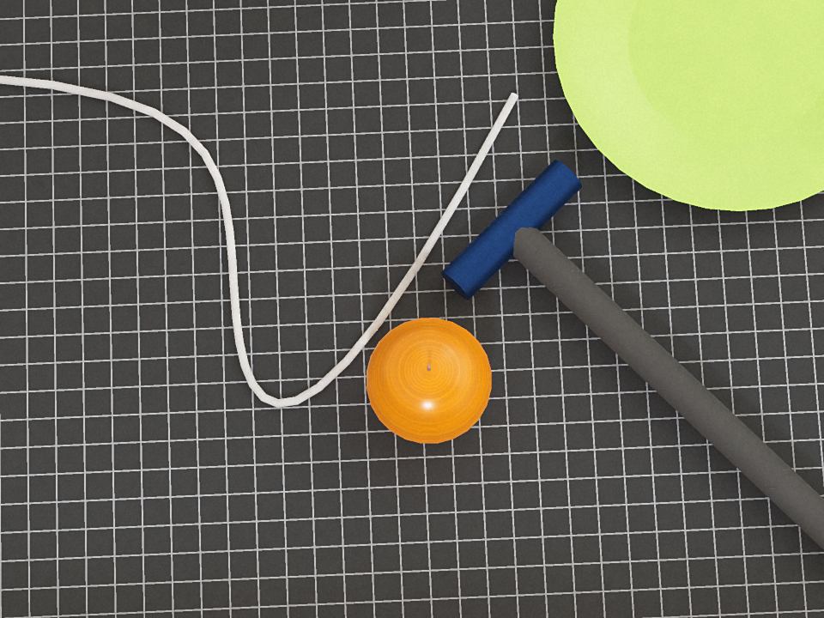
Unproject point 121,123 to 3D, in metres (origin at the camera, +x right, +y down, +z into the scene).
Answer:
(-0.201, -0.128, 1.627)

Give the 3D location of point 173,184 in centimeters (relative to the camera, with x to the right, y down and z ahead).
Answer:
(-16.4, -8.5, 161.7)

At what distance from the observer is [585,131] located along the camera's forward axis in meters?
1.604

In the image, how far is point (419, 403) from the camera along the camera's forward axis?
4.958 feet

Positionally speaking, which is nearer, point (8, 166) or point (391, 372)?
point (391, 372)

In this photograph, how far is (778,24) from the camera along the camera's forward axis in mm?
1636

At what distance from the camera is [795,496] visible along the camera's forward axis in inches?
60.73

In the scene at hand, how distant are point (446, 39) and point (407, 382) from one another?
268 millimetres

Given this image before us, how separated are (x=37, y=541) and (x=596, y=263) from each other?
41.9cm

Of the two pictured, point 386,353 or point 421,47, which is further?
point 421,47

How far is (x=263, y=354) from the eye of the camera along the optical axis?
159.1cm

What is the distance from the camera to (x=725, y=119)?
1621 millimetres

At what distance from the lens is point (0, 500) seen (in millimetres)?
1571

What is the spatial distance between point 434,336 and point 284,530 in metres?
0.169

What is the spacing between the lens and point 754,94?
1.625m

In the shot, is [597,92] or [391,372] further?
[597,92]

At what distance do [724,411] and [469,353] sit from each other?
17.7 centimetres
